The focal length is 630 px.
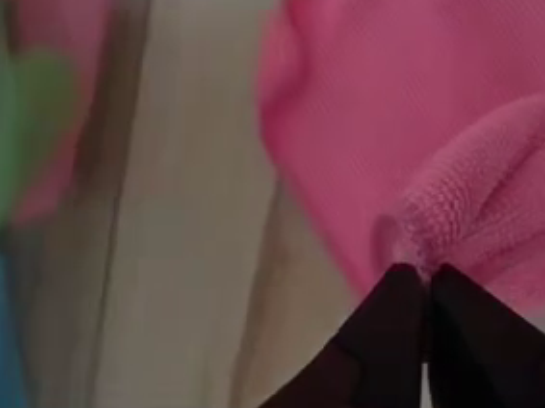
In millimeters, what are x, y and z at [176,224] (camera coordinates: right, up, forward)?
(-35, -8, 244)

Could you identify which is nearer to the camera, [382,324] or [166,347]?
[382,324]

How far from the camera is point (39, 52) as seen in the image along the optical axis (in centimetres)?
19.4

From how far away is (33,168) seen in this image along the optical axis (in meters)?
0.196

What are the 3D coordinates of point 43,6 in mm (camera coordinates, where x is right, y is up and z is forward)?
(-69, 61, 203)

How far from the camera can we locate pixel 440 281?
9.3 cm

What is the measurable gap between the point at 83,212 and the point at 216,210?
54 mm

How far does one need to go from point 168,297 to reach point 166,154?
0.178 feet

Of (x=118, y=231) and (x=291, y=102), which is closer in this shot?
(x=291, y=102)

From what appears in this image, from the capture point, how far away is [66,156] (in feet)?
0.695

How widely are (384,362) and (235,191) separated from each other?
0.559 feet

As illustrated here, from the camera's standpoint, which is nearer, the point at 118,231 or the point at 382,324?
the point at 382,324

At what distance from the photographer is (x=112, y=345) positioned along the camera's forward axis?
0.842 feet

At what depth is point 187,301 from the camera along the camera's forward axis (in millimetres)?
245

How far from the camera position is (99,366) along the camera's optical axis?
26.0 centimetres

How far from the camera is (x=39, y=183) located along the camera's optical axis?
20.3 centimetres

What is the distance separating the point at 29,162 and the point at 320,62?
94 millimetres

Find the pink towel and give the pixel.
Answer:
(432, 216)
